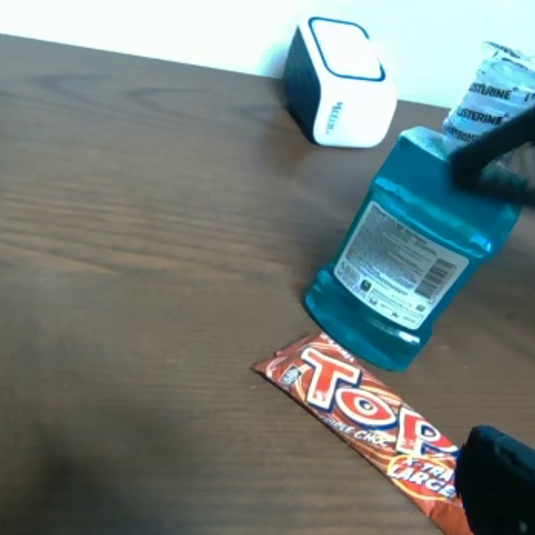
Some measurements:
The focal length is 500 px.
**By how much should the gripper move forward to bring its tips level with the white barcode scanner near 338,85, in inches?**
Depth-wise, along the approach, the white barcode scanner near 338,85 lies in front of the fingers by 16.8 in.

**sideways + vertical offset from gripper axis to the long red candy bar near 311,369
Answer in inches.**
The in-plane displacement from the gripper axis to the long red candy bar near 311,369 amounts to 2.2 in to the right and 3.9 in down.

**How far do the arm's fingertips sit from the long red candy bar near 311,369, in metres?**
The long red candy bar near 311,369 lies roughly 0.197 m from the fingertips.

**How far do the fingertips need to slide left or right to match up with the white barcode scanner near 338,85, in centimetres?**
The sideways correction needed to align the end effector with the white barcode scanner near 338,85 is 11.6 cm to the right.

